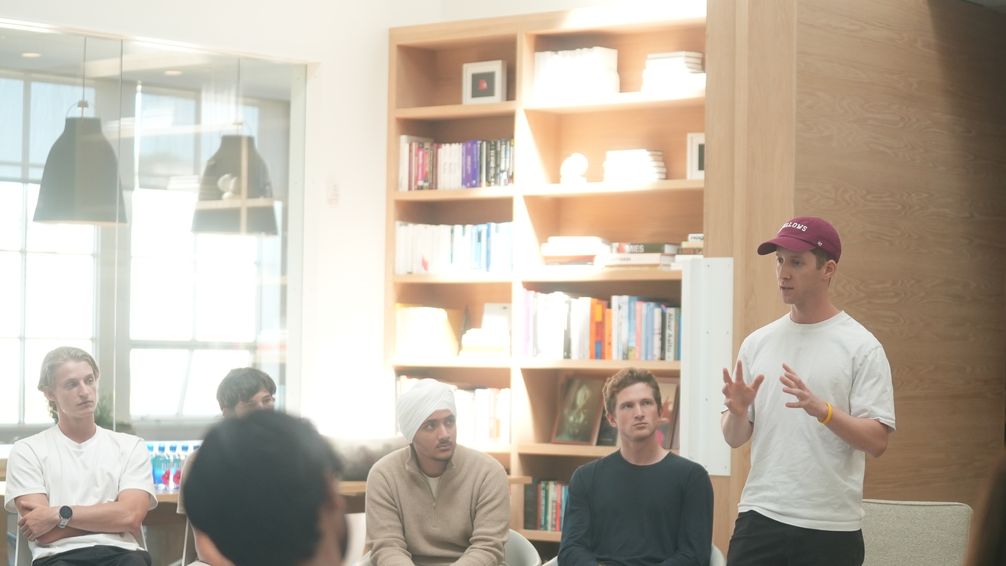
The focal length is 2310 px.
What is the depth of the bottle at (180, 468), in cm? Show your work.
Edges: (184, 444), (172, 491)
Physical size ≈ 21.2 cm
Size in the image = √((184 − 172)² + (491 − 444)²) = 49 px
Distance = focal length × physical size ÷ size in the image = 2310 × 21.2 ÷ 49 = 999.4 cm
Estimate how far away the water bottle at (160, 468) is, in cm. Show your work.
Edges: (158, 444), (163, 492)
Physical size ≈ 21.2 cm
Size in the image = √((163 − 158)² + (492 − 444)²) = 48 px
Distance = focal length × physical size ÷ size in the image = 2310 × 21.2 ÷ 48 = 1020.2 cm
